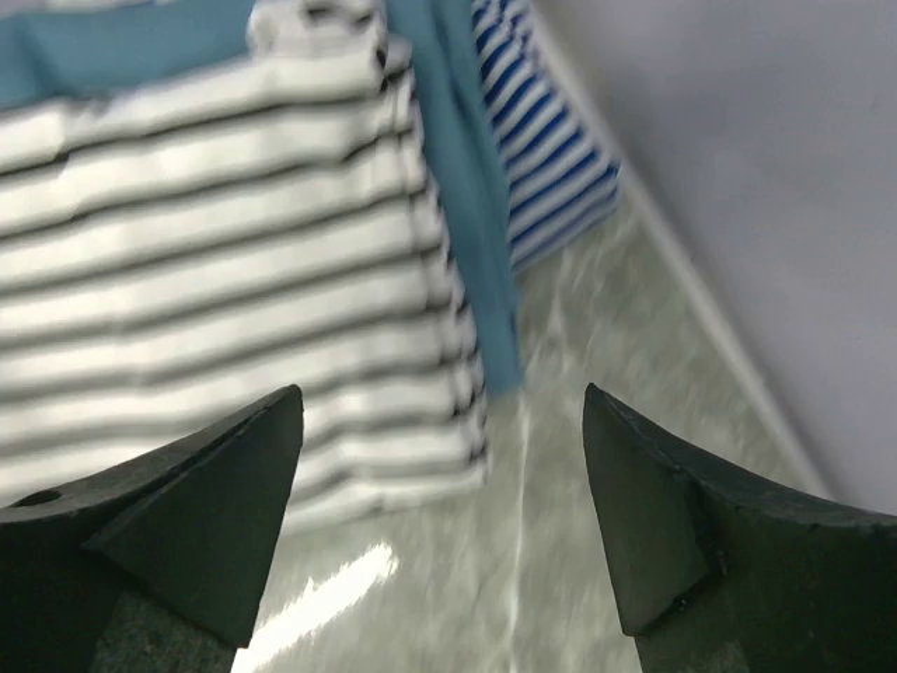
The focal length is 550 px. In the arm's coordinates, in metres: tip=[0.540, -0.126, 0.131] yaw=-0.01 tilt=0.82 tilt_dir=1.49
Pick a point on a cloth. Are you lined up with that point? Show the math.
Cloth: at (222, 234)
Where the gripper would land, going straight down: (436, 376)
Offset right in the image ≈ -0.073 m
Offset up in the image ≈ 0.050 m
Image right, in the arm's axes = (cos(yaw), sin(yaw)) = (cos(-0.01), sin(-0.01)) = (1.000, -0.010)
Image up, in the arm's axes = (-sin(yaw), cos(yaw)) = (0.010, 1.000)
Move = offset right × image right + offset up × image up = -0.073 × (1.000, -0.010) + 0.050 × (0.010, 1.000) = (-0.072, 0.051) m
Target = tip + move = (0.540, -0.126) + (-0.072, 0.051) = (0.468, -0.075) m
Distance to move = √((-0.072)² + 0.051²) = 0.088 m
Lined up (within 0.02 m)? 0.088 ≥ 0.02, so no
